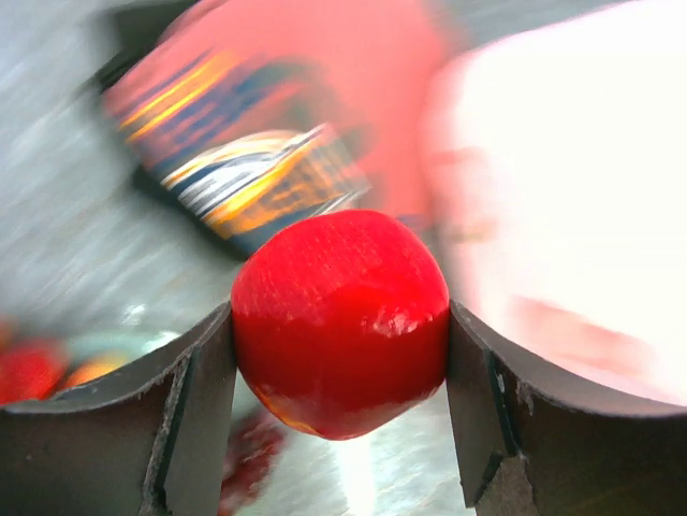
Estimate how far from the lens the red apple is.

about 114 mm

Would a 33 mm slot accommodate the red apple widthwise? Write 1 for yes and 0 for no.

0

